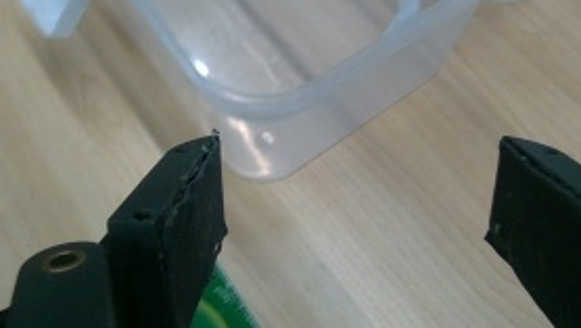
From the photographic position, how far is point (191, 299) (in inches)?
3.25

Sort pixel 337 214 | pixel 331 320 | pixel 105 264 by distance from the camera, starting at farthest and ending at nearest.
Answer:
pixel 337 214, pixel 331 320, pixel 105 264

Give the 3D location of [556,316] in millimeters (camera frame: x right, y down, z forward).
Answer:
(47, 27, 78)

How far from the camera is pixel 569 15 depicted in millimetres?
338

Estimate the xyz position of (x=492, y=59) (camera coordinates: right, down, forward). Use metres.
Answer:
(0.147, -0.076, 0.318)

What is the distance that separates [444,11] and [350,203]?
121mm

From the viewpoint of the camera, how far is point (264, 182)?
0.276 m

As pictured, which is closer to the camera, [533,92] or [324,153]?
[324,153]

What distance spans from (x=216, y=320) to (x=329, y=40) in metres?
0.212

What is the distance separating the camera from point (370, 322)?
0.247 m

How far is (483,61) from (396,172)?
0.114 metres

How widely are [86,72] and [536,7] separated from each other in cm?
33.5

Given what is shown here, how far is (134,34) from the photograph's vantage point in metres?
0.315

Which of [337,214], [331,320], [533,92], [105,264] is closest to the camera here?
[105,264]

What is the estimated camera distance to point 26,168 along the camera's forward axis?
0.274 m

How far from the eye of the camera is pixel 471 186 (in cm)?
27.9

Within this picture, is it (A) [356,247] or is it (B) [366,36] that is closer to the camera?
(A) [356,247]

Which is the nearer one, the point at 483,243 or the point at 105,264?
the point at 105,264

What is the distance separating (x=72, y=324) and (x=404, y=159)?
0.815 ft

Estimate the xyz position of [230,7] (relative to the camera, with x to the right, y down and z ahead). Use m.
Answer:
(-0.043, -0.114, 0.326)

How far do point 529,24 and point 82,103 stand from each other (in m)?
0.325

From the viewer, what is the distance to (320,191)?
27.5 cm

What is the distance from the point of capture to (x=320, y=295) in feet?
0.825
